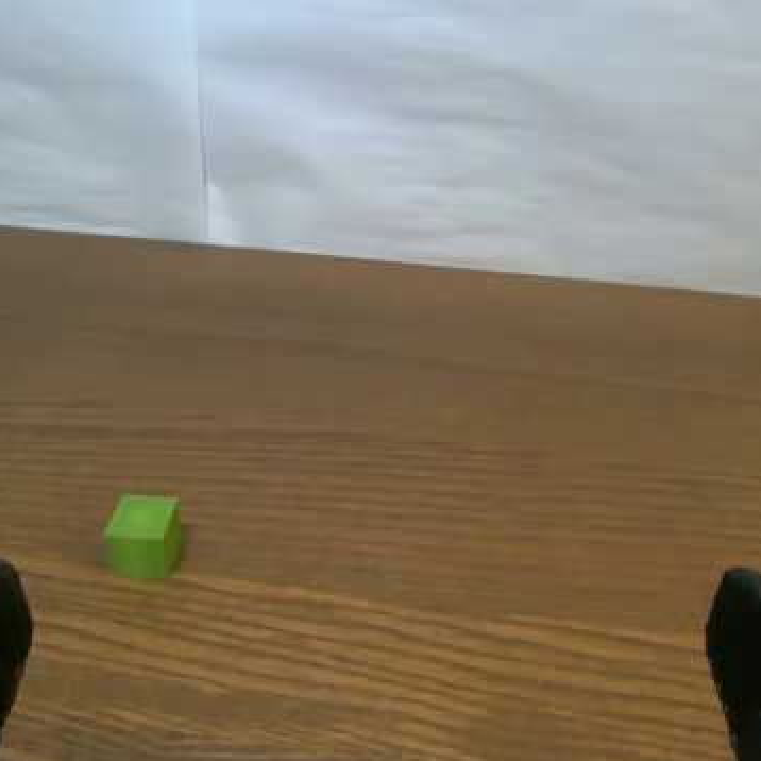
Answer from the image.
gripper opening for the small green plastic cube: 3 cm
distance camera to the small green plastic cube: 31 cm
